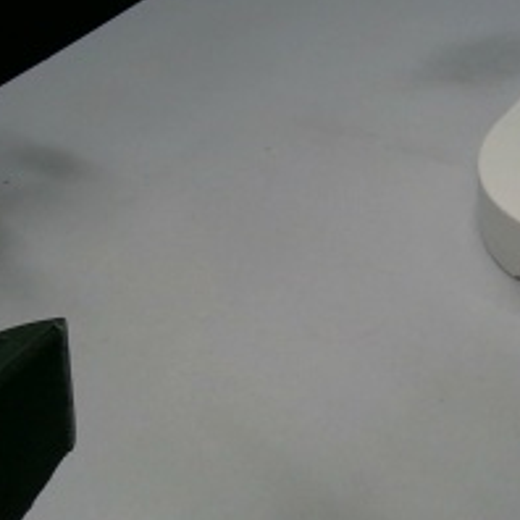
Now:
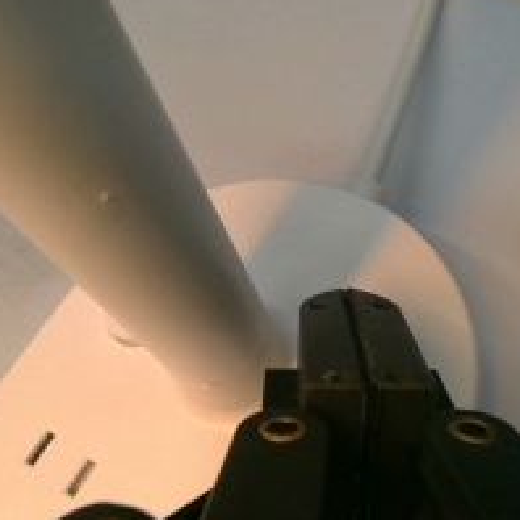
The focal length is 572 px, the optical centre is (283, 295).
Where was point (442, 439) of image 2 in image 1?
on the gripper
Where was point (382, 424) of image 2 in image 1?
out of view
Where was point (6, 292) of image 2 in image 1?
[487, 81]
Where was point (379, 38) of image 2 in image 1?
out of view
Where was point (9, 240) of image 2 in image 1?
[479, 63]
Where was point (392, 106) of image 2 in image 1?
out of view
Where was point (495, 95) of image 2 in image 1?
out of view
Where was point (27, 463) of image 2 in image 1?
out of view
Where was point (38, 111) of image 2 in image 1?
out of view
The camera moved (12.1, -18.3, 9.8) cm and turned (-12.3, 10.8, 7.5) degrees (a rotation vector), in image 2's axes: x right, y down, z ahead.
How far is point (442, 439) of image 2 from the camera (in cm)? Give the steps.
In image 1: it moves with the camera, so can't triangulate
Depth by eye ≈ 6.8 cm
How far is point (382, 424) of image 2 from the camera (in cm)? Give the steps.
In image 1: out of view, so can't triangulate
Depth by eye ≈ 7.4 cm
